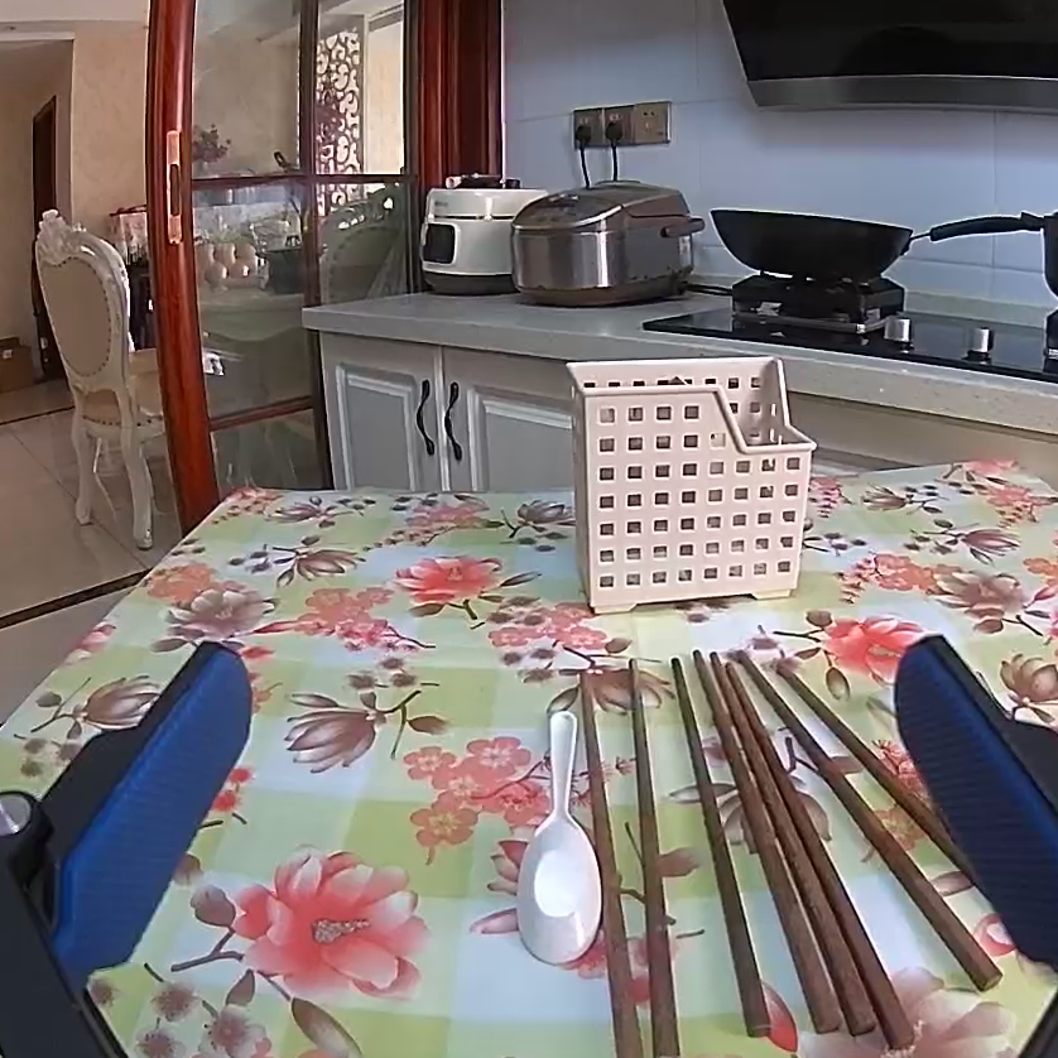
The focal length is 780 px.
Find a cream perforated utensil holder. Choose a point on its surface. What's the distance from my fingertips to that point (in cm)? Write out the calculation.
Where the fingertips would meet: pixel (572, 632), depth ≈ 13.1 cm
Cream perforated utensil holder: pixel (686, 490), depth ≈ 46.8 cm
Forward = object depth - fingertip depth = 46.8 - 13.1 = 33.7 cm
Right of the fingertips ≈ 6.8 cm
Down from the fingertips ≈ 0.2 cm
Distance = sqrt(forward^2 + right^2 + down^2) = sqrt(33.7^2 + 6.8^2 + 0.2^2) = 34.4 cm
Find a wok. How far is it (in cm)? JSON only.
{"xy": [812, 237], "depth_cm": 99.9}
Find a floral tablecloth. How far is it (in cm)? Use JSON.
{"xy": [376, 610], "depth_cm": 49.3}
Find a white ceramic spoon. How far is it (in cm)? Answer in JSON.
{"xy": [562, 875], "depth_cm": 25.6}
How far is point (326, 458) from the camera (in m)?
1.693
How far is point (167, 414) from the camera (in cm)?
143.0
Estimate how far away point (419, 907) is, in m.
0.257
